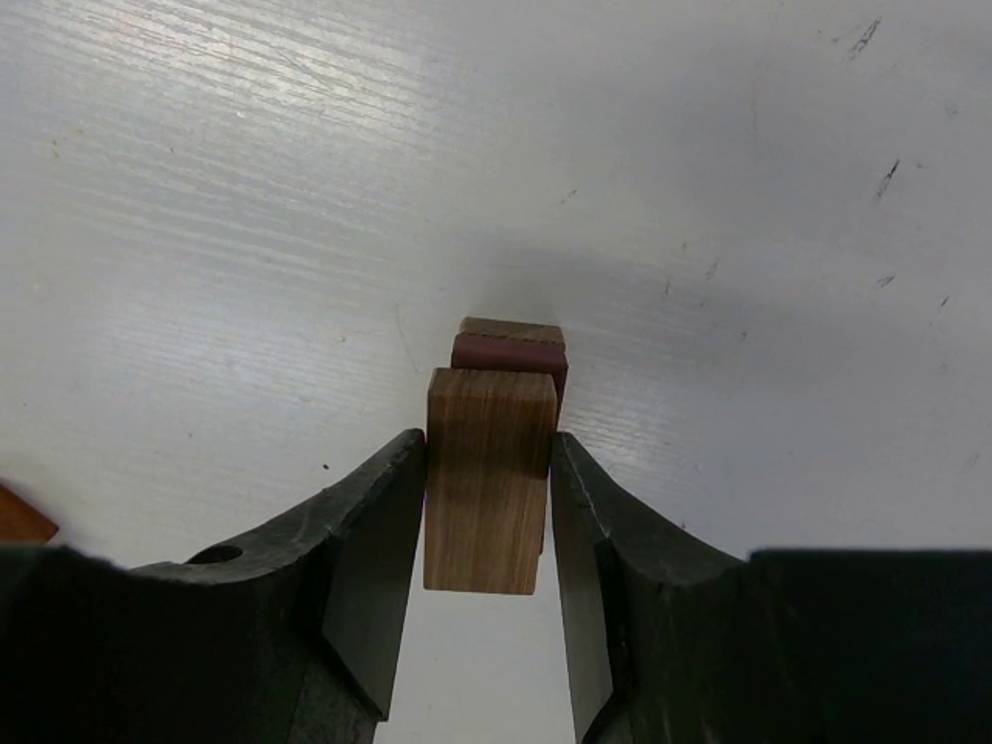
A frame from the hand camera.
How far off is the brown block at pixel (490, 419) from whoever took this picture? A rough figure will do. Tell me briefly.
Approximately 14 cm.
